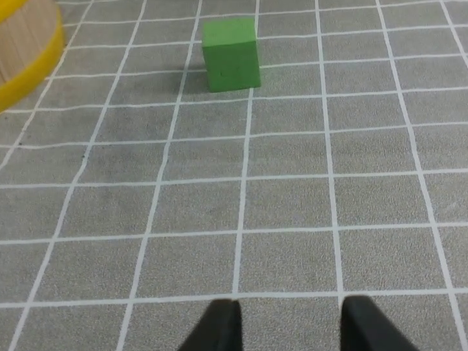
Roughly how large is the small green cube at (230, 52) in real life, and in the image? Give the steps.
Real size ≈ 4.6 cm
Edges: (227, 20), (234, 90)
Apparent size = √((234 - 227)² + (90 - 20)²) = 70 px
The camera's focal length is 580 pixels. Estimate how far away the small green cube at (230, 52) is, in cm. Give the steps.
Depth = focal length · real size / apparent size = 580 · 4.6 / 70 = 38.1 cm
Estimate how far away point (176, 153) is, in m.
0.347
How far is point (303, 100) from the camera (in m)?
0.376
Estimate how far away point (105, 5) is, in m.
0.502
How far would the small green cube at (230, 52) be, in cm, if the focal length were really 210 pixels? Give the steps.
Depth = focal length · real size / apparent size = 210 · 4.6 / 70 = 13.8 cm
